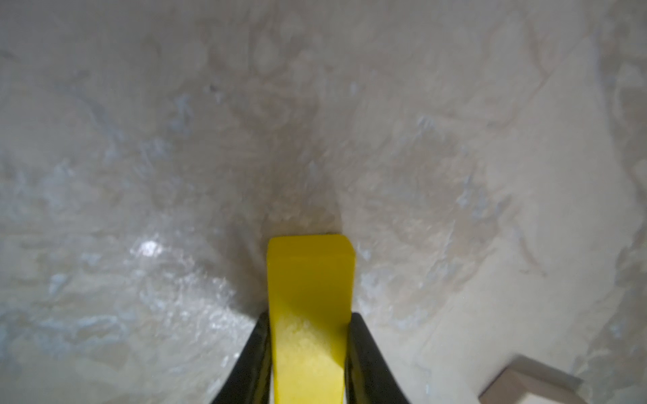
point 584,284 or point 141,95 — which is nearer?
point 141,95

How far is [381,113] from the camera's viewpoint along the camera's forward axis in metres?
0.076

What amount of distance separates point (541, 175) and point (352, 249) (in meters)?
0.090

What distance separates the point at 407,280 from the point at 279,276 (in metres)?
0.063

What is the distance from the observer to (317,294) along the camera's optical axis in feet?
0.246

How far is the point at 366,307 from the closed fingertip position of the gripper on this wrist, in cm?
2.5

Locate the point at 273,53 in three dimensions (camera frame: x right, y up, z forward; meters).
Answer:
(-0.012, 0.038, 0.065)

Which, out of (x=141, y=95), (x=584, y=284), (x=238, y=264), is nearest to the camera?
(x=141, y=95)

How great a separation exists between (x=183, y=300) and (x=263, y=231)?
40mm

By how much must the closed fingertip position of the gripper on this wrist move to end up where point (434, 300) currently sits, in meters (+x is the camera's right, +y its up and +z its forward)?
(0.058, 0.003, 0.015)

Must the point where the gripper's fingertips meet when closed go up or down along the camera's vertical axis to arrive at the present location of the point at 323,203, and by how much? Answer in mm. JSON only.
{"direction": "up", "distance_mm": 48}

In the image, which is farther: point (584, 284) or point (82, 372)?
point (584, 284)

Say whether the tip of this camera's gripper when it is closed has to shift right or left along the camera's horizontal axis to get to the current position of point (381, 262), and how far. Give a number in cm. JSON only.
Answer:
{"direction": "right", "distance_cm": 2.8}

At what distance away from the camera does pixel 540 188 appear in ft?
0.324

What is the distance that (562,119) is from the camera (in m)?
0.089

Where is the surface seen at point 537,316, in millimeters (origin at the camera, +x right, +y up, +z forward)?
(127, -64, 130)

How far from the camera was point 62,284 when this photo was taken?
0.076 meters

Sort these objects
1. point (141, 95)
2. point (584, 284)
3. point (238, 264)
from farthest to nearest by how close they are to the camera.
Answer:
point (584, 284)
point (238, 264)
point (141, 95)

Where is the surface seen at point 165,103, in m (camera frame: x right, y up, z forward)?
(-0.042, 0.025, 0.064)

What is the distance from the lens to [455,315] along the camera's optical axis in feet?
0.384

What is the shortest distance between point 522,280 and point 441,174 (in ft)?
0.267

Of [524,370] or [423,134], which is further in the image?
[524,370]

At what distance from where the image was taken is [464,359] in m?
0.131

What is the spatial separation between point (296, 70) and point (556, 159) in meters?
0.112

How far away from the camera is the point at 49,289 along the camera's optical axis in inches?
2.98

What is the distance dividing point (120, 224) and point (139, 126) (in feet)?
0.101

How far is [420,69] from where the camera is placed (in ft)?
0.241
